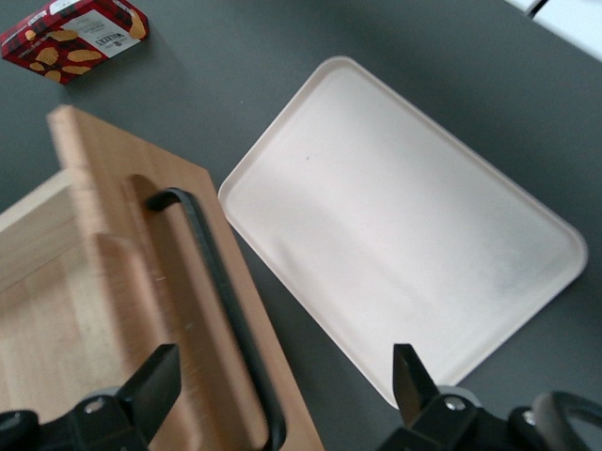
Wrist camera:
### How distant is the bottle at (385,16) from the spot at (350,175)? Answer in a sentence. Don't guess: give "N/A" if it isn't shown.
N/A

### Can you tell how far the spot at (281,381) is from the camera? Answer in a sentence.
That's 25.9cm.

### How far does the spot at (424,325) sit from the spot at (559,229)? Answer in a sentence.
My estimate is 17.3cm.

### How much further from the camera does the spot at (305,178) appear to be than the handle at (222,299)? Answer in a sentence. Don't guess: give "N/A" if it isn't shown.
The spot at (305,178) sits 26.2cm further back.

